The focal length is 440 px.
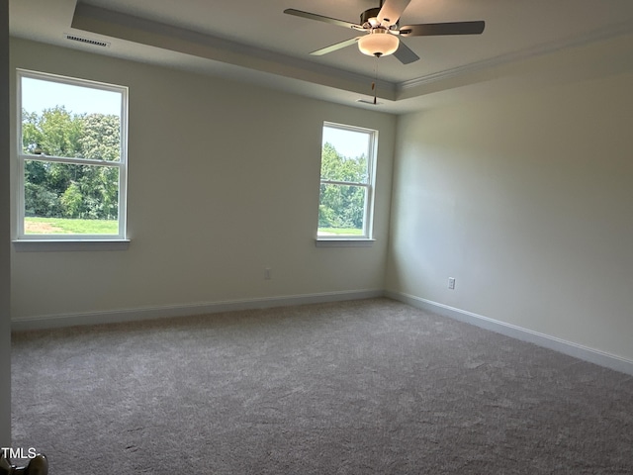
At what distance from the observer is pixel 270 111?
16.1 feet

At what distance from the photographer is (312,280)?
5.43m

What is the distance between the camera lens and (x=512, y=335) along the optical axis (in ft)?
14.7

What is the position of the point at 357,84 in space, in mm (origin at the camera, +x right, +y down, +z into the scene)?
(443, -1651, 4773)

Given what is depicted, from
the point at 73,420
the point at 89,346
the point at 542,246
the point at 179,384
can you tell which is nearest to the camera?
the point at 73,420

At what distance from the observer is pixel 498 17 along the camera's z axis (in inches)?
123

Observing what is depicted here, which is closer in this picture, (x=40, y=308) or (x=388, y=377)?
(x=388, y=377)

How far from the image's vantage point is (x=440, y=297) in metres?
5.27

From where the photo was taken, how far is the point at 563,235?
4098mm

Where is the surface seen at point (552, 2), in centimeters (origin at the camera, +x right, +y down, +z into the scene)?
(152, -151, 285)

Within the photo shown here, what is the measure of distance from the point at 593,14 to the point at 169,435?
371 centimetres

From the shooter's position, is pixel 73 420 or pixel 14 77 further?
pixel 14 77

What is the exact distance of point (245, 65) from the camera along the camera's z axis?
13.3 ft

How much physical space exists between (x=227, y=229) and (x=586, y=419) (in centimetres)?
354

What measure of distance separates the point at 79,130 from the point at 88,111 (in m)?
0.19

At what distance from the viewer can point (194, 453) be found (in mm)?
2189

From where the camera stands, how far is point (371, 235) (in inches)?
231

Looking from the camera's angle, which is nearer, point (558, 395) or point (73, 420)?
point (73, 420)

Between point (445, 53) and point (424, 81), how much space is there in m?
0.79

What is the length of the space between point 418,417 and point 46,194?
355 cm

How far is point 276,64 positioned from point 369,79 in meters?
1.13

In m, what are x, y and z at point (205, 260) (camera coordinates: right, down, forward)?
(-1.18, 0.25, 4.69)

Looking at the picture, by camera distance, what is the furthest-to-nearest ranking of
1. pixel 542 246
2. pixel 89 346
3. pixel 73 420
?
pixel 542 246, pixel 89 346, pixel 73 420
